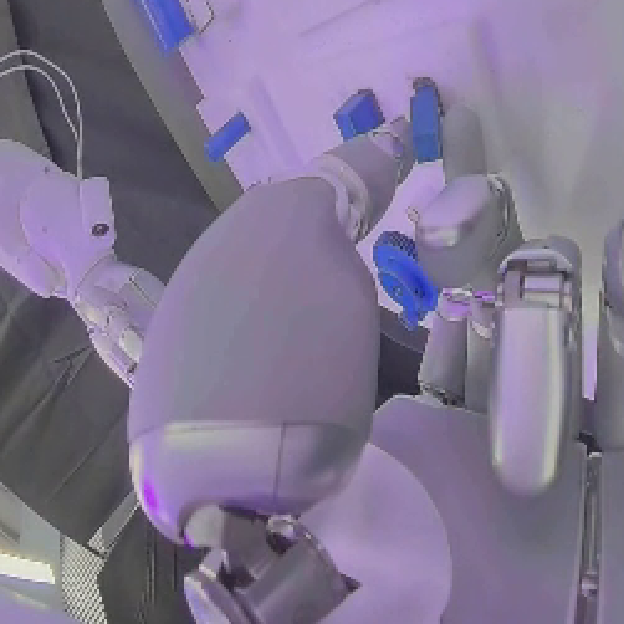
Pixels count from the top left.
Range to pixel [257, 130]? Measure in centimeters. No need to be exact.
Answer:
approx. 27cm
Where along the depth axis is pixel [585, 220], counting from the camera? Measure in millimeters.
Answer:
approx. 99mm
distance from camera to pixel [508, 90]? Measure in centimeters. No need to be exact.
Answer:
approx. 9cm
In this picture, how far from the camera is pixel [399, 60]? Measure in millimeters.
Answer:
approx. 112mm
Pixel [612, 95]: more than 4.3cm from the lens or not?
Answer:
yes
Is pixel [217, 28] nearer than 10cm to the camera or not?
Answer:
no
